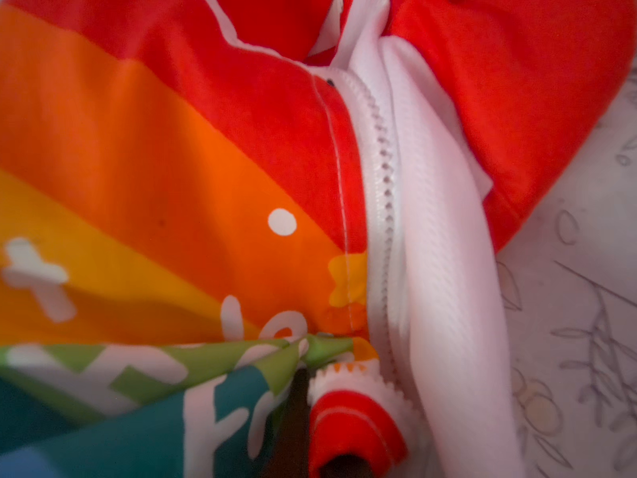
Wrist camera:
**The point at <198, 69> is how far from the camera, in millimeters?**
66 mm.

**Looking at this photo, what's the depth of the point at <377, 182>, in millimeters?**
69 mm.

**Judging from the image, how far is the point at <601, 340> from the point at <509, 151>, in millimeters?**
58 mm.

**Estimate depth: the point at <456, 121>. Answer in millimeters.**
73 mm.

